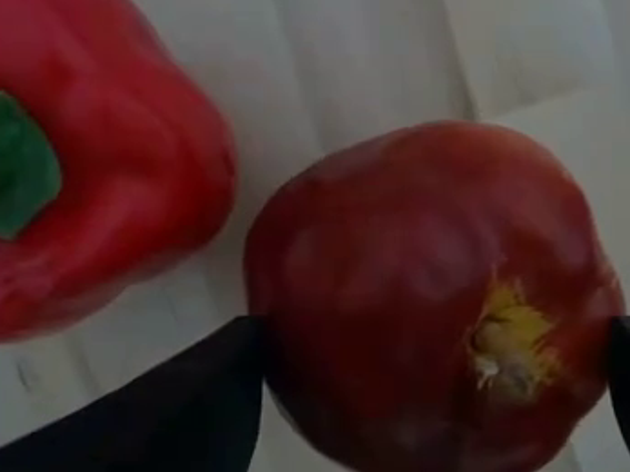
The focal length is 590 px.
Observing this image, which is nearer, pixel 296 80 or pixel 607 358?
pixel 607 358

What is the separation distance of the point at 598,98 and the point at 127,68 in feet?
0.407

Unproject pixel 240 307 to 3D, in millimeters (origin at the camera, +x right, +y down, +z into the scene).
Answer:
(-21, 20, 173)

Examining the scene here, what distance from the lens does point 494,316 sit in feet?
0.291

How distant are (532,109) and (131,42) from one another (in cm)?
10.6

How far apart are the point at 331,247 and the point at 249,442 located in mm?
34

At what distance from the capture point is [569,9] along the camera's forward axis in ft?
0.512

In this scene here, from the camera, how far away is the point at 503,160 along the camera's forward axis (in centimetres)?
9.6

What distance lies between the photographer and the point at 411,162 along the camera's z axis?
97mm

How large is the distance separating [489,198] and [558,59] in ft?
0.291

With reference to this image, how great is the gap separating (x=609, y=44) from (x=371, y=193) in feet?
0.345

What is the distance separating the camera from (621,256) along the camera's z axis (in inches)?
6.39

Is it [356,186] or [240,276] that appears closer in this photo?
[356,186]

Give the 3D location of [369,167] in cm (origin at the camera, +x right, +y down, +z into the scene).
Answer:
(1.0, -1.2, 10.0)

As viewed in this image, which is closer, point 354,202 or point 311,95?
point 354,202

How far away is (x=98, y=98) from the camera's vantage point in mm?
99

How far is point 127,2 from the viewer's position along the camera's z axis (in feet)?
0.397

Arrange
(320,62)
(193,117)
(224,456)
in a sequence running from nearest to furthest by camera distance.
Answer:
(224,456) → (193,117) → (320,62)

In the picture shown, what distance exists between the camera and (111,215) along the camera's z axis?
0.342 feet

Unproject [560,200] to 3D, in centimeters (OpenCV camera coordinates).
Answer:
(4.1, -0.6, 9.6)

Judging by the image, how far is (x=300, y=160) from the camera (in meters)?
0.166

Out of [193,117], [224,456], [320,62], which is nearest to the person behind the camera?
[224,456]

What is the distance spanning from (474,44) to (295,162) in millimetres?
59
